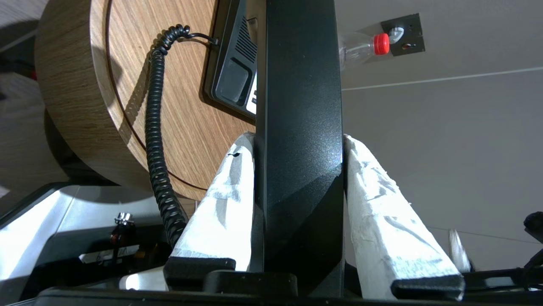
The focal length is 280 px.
additional distance point (x=424, y=160) beyond point (x=312, y=165) (mm) = 806
camera-to-handset seen at (x=299, y=106) distance (mm) = 100
depth of point (x=17, y=215) (mm) = 463
point (x=188, y=75) behind point (x=141, y=84) (depth) (mm) = 57
point (x=503, y=233) depth value (mm) = 746
Euclidean distance the handset seen at (x=299, y=106) to point (x=17, y=215) (mm) = 583
